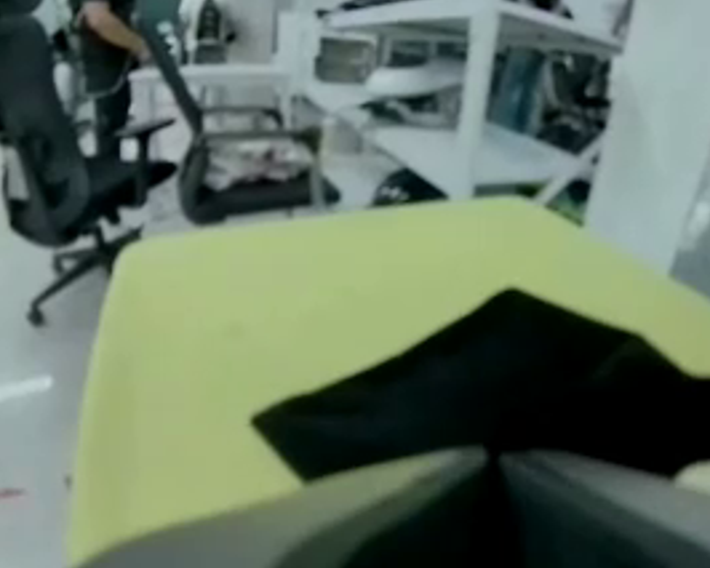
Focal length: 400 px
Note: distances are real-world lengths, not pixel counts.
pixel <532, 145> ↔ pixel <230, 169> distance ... 1.06 m
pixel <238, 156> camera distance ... 1.34 m
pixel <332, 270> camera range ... 0.45 m
